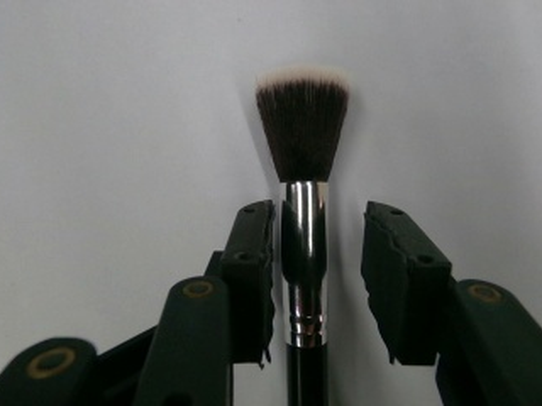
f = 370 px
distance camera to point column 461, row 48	111 mm
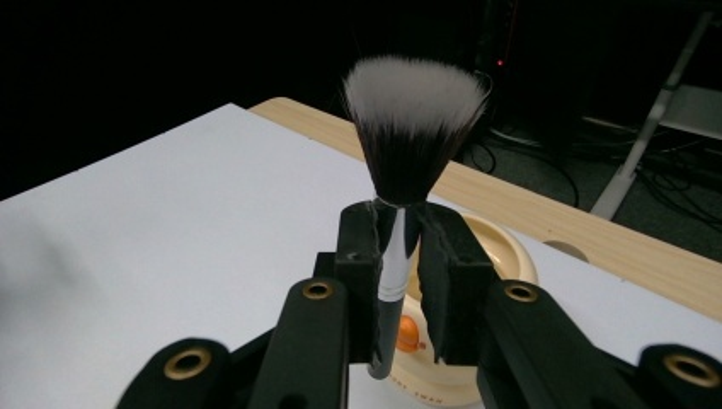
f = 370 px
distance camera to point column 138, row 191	457 mm
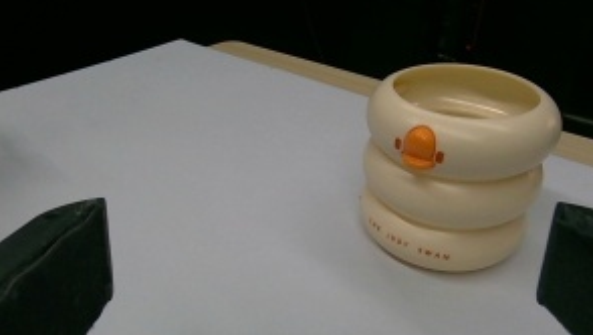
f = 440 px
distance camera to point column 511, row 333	224 mm
